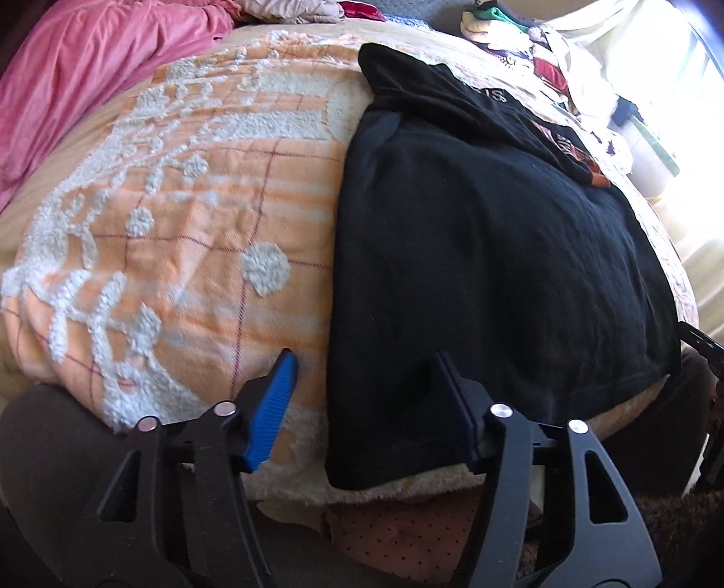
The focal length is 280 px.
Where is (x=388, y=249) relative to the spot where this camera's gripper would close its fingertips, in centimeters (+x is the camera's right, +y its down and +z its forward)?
(1.3, -5.4, 0.3)

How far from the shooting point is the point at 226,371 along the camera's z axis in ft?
0.334

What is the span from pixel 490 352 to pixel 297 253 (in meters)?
0.107

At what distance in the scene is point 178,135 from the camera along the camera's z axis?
0.567 ft

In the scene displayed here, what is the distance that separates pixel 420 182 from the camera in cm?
15.8

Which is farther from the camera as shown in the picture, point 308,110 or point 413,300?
point 308,110

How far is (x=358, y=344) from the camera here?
114 mm

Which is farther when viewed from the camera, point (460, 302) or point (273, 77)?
point (273, 77)

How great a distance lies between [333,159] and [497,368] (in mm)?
153

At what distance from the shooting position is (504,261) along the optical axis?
147mm

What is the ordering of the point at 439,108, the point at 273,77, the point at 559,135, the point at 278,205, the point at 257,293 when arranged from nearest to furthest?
the point at 257,293
the point at 278,205
the point at 439,108
the point at 273,77
the point at 559,135

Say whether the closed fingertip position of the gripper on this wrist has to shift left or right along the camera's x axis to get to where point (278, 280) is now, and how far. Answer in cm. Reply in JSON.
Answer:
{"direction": "left", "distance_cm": 3.7}

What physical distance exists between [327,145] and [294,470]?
0.194 m

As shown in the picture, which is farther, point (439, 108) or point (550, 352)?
point (439, 108)

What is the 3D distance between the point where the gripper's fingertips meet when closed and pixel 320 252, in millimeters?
55

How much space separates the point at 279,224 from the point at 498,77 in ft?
2.807

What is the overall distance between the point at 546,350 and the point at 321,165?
0.567 feet

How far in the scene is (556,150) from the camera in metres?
0.241

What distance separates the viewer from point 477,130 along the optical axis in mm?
214

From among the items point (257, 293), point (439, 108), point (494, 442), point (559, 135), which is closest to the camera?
point (494, 442)

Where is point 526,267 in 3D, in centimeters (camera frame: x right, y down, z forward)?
(10.0, -1.2, 14.7)

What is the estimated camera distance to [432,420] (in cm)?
11.2

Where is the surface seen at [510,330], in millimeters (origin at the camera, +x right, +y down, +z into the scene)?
(80, 23, 133)

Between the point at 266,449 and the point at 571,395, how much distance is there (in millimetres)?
170

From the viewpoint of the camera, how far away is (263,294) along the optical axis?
11.8cm

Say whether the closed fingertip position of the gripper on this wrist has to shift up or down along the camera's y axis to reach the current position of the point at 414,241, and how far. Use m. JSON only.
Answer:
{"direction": "up", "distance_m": 0.059}

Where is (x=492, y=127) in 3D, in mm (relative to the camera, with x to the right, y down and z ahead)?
(127, -156, 215)
